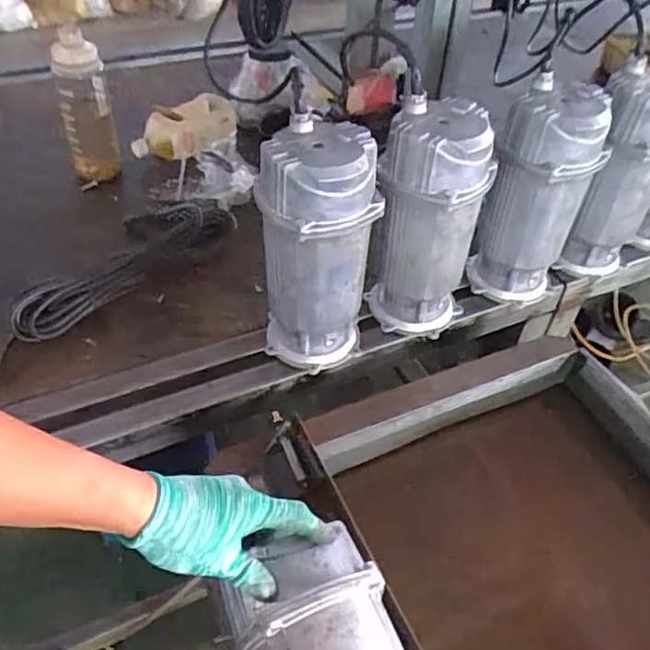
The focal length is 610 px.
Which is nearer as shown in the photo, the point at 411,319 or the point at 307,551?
the point at 307,551

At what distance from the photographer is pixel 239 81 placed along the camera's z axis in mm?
1307

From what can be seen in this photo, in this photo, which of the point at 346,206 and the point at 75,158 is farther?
the point at 75,158

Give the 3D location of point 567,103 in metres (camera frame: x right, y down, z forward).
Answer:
(0.303, -0.276, 0.763)

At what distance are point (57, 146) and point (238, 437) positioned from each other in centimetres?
72.1

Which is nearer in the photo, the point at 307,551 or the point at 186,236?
the point at 307,551

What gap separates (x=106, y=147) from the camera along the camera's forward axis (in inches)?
45.33

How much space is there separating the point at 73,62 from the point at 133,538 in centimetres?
90.6

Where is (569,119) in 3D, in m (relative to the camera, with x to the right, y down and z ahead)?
(0.297, -0.250, 0.742)

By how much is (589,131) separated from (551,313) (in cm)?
35.2

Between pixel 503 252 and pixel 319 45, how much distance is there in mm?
1131

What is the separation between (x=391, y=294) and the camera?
86.1cm

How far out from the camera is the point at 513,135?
2.516 ft

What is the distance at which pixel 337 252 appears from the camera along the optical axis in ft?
2.226

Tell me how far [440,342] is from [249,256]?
13.30 inches

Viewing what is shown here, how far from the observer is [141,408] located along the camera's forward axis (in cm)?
76.7

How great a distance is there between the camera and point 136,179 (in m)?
1.187

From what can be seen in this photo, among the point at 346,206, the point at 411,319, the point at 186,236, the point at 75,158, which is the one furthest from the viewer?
the point at 75,158

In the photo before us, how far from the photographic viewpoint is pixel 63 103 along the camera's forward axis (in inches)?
41.64

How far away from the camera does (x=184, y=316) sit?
0.895m

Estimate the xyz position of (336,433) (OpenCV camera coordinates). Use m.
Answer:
(0.014, 0.134, 0.756)

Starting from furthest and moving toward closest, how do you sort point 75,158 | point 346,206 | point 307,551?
1. point 75,158
2. point 346,206
3. point 307,551

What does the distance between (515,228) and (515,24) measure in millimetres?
411
